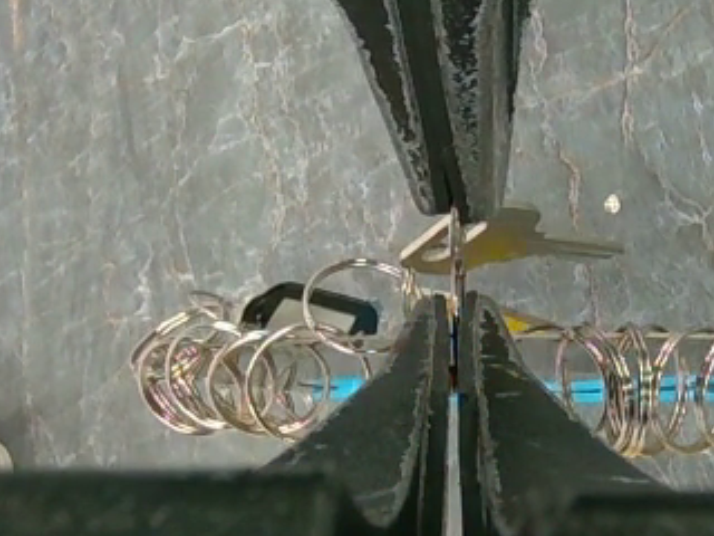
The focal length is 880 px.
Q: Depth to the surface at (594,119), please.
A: approximately 34.8 centimetres
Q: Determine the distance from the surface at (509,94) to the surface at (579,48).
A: approximately 25.7 centimetres
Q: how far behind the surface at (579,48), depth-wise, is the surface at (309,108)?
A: approximately 7.5 centimetres
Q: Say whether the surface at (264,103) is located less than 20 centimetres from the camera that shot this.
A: no
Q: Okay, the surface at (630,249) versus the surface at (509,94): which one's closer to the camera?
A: the surface at (509,94)
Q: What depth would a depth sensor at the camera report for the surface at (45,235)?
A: approximately 52.2 centimetres
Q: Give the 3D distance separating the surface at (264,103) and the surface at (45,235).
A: approximately 16.0 centimetres
